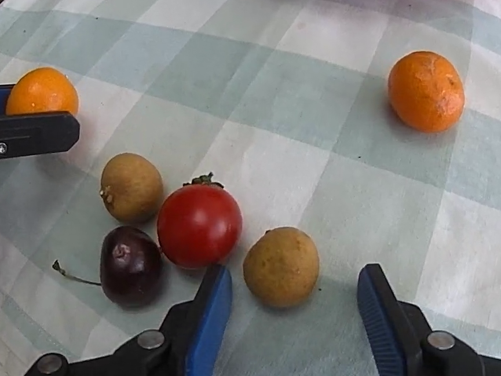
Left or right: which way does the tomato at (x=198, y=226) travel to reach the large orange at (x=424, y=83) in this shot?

right

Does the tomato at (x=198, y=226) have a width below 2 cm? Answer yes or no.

no

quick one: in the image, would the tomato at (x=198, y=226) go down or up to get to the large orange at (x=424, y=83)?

up

